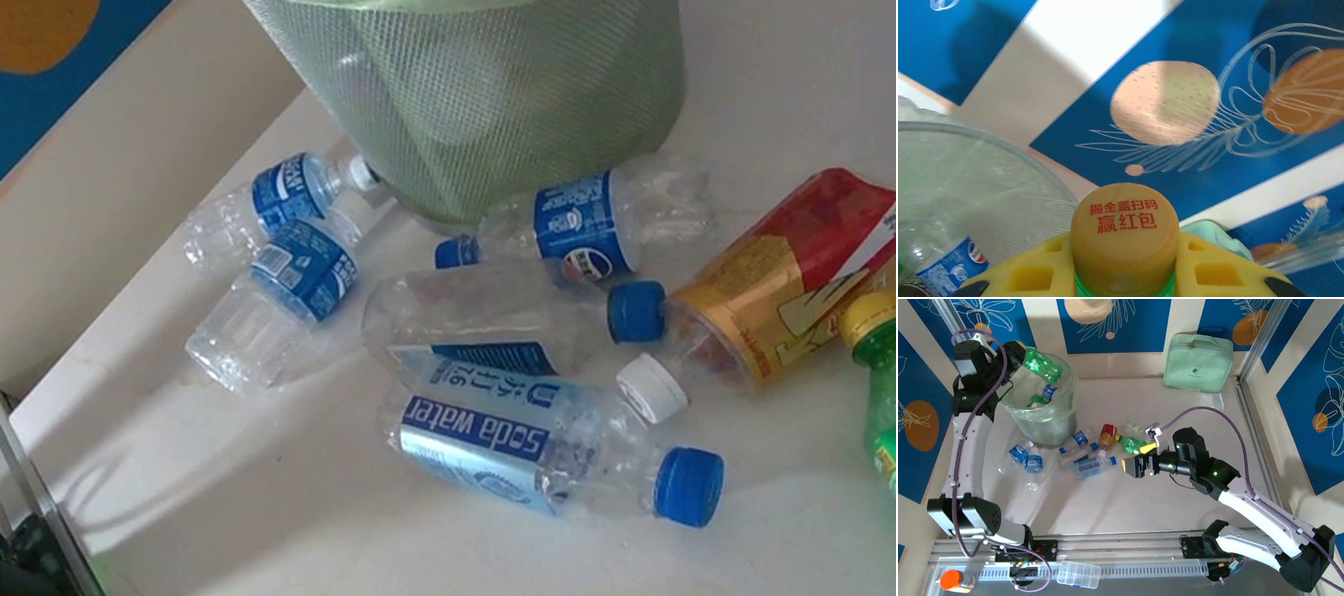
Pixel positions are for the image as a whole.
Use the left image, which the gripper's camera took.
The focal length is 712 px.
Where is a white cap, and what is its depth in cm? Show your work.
Pixel: (652, 381)
Edge pixels: (630, 364), (672, 416)
Span in pixels = √((672 − 630)² + (416 − 364)²) = 67 px
Actual span ≈ 3.0 cm
Distance = focal length × actual span ÷ span in pixels = 712 × 3.0 ÷ 67 = 31.9 cm
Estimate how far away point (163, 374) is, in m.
0.579
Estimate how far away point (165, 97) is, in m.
0.690
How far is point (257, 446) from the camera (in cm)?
48.1
